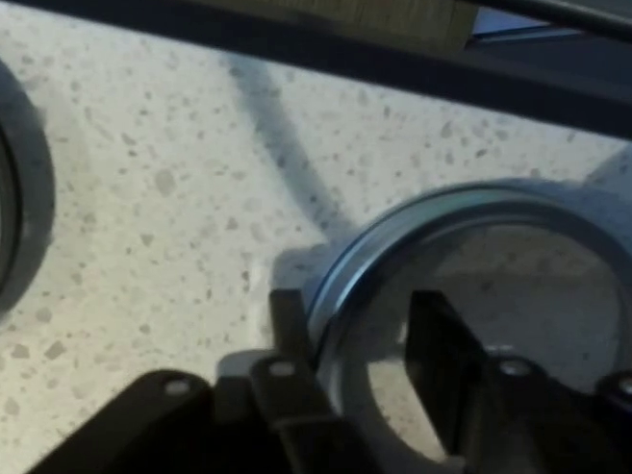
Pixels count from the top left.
Camera distance of the spot at pixel (129, 169)?
Depth: 16.0 centimetres.
The spot at pixel (160, 48) and the spot at pixel (410, 358): distance?
That's roughly 9.3 centimetres.
Give the depth of the spot at pixel (50, 140) relative to the camera.
About 15.4 centimetres from the camera.
how far is the spot at pixel (563, 334) from the spot at pixel (129, 169) in real life
About 12.1 centimetres apart.
Q: distance between the spot at pixel (368, 212) and the spot at pixel (151, 32)?
Looks like 6.7 centimetres.
What's the camera depth reading for the spot at pixel (368, 212)?
Estimated at 17.6 centimetres.
